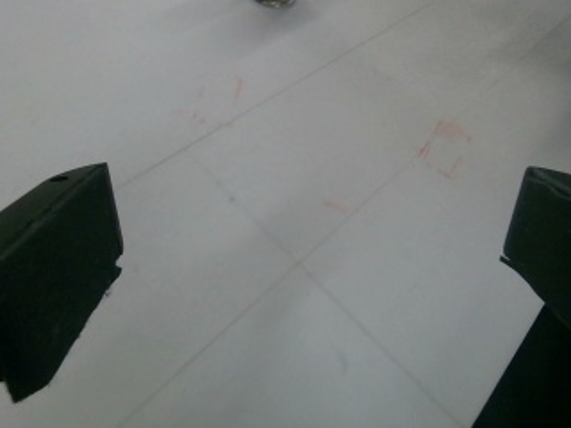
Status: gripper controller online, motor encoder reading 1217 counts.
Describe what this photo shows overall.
A pale, mostly empty surface is seen from above, crossed by thin straight lines and marked with a few faint reddish-orange strokes. Two dark gripper jaws come in from the left and right sides. A small part of a shiny object is cut off at the top edge.
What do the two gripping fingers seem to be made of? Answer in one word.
Plastic
So is the tabletop near [286, 179] further from the camera than 9 centimetres, would you say? Yes or no?
yes
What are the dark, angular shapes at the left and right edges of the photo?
They look like the two jaws of the gripper.
What's farther from the viewpoint: point [220, 24] or point [314, 387]?
point [220, 24]
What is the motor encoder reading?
1217 counts
